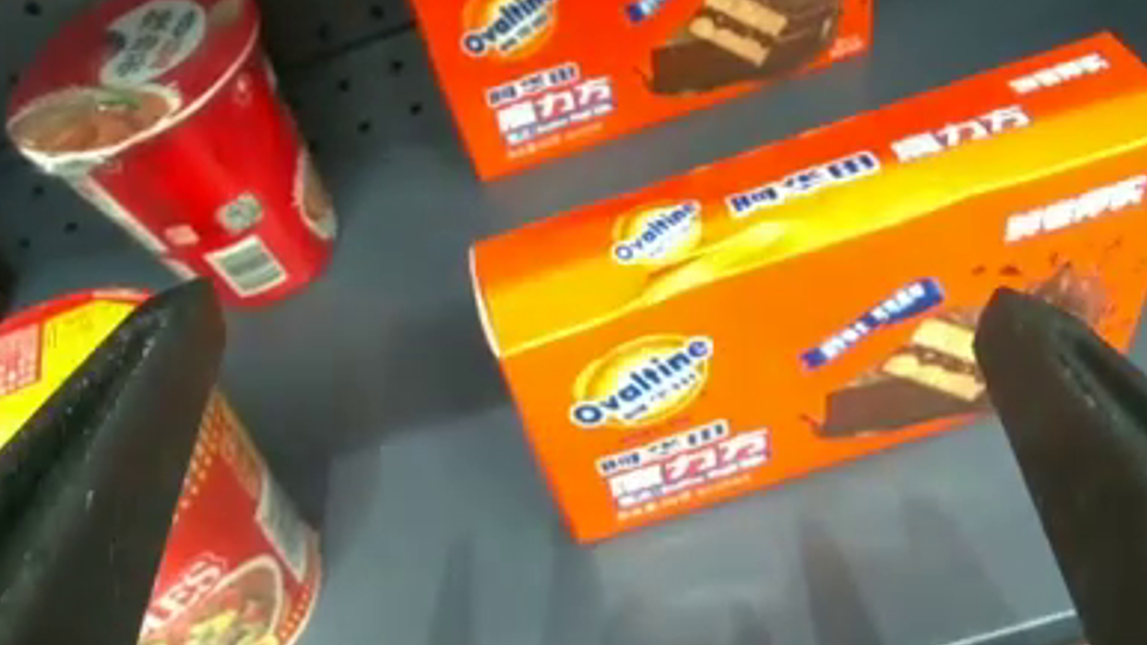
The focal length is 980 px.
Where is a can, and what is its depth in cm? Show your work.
Location: (150, 117)
Edge pixels: (77, 191), (286, 112)
Size in pixels = sqrt((286 - 77)**2 + (191 - 112)**2) = 223 px
Actual size ~ 7.8 cm
Depth = focal length * actual size / size in pixels = 980 * 7.8 / 223 = 34.3 cm
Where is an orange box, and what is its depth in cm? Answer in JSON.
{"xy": [732, 316], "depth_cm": 24.2}
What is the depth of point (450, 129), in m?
0.45
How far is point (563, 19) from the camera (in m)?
0.37
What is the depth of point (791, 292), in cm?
24.0
